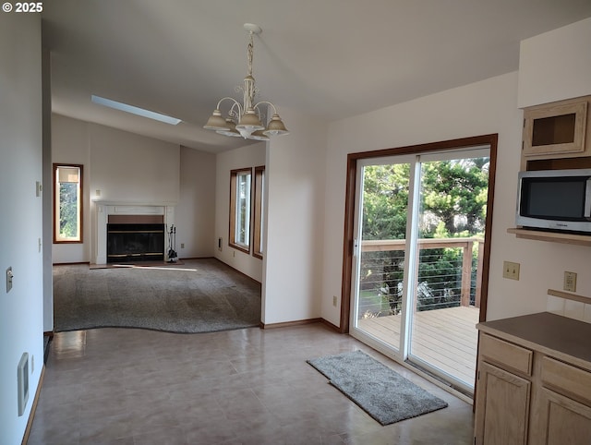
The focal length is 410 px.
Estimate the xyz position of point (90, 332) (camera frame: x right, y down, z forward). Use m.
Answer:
(-2.19, 1.18, 4.40)

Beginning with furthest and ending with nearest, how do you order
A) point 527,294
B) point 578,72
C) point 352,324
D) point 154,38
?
point 352,324, point 154,38, point 527,294, point 578,72

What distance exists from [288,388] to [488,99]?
8.59ft

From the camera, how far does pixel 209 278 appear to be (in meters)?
7.18

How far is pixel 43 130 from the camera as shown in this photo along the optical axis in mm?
4020

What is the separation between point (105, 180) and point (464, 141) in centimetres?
694

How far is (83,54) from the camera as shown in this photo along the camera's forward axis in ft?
13.1

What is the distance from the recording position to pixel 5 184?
193 centimetres

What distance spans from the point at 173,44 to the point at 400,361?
3.35 meters

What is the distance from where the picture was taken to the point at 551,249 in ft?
8.04

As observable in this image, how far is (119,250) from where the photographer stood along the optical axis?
8.28 m

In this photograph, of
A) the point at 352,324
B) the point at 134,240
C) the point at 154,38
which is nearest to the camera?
the point at 154,38

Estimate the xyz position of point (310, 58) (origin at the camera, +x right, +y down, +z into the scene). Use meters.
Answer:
(0.12, -1.24, 3.12)

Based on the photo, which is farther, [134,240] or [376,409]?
[134,240]

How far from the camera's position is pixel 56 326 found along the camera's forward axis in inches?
178

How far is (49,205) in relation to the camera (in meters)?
4.29

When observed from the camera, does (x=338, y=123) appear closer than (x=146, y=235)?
Yes

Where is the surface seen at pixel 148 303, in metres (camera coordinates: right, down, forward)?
(-1.98, 1.09, 5.54)

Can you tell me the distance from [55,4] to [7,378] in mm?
2560

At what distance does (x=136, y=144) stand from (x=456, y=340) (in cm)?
707

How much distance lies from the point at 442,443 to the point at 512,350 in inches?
35.1

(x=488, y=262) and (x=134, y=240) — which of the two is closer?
(x=488, y=262)

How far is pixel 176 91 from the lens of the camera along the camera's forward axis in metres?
4.55
